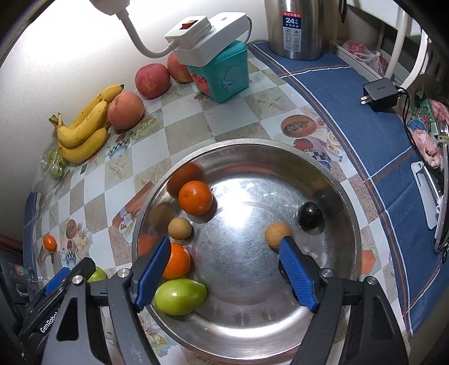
**Can you tell whether the tan fruit at <180, 228> is broader than 6 cm?
Options: Yes | No**
No

**Which has more distance from the camera: the bowl or the green fruit at <180, 296>?
Options: the green fruit | the bowl**
the bowl

**What's the straight distance from the green fruit at <180, 296> over to the orange at <196, 197>?
Options: 19.3 cm | 2.6 cm | 9.9 cm | 5.1 cm**
9.9 cm

**Which is the more distant of the dark round fruit at <309, 215> and the tan fruit at <180, 228>?
Options: the dark round fruit | the tan fruit**
the tan fruit

